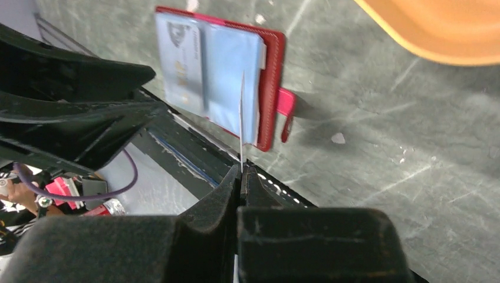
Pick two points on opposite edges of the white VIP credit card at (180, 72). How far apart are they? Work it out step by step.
Actual span: about 8.9 cm
Edges: (178, 21), (183, 108)
Span in pixels = sqrt((183 - 178)^2 + (108 - 21)^2) = 87 px
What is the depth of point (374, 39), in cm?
14.7
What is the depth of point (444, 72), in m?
0.131
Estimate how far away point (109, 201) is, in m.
0.715
